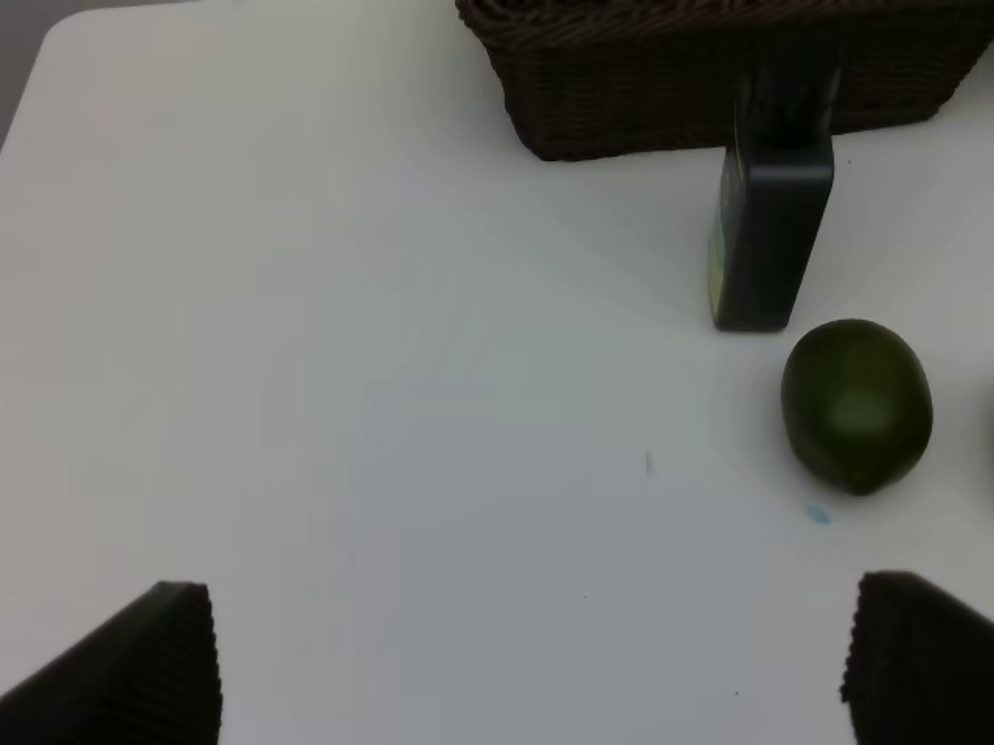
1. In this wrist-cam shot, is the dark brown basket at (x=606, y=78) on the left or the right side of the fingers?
right
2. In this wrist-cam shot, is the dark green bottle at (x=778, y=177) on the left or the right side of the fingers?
right
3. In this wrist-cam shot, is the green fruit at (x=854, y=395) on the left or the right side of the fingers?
right
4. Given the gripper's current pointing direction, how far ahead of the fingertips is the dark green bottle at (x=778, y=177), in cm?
27
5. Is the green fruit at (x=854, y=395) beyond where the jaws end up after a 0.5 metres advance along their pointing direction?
Nope.
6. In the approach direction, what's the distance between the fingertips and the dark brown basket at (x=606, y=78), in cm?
38
